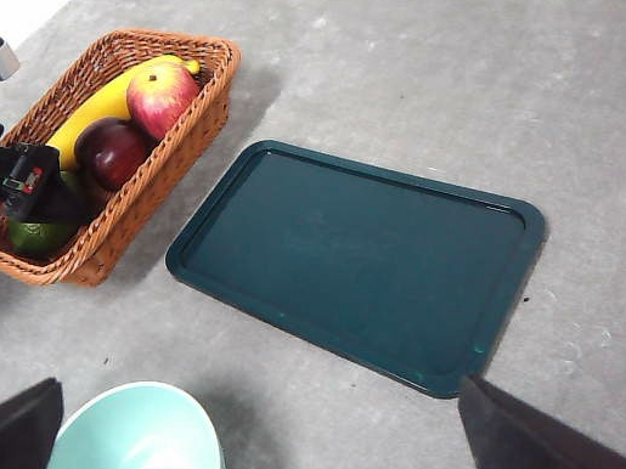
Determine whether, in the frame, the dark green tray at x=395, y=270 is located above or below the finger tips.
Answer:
above
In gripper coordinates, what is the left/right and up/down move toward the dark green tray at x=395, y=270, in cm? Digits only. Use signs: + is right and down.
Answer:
(+9.9, +8.0)
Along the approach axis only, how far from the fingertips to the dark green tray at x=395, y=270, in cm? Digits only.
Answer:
27.1
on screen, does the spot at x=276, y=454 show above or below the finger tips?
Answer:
below
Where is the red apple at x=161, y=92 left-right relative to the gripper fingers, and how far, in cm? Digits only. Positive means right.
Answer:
-9.1
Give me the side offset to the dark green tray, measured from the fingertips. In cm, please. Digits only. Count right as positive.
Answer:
+9.9
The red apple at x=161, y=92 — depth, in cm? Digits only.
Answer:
49.8
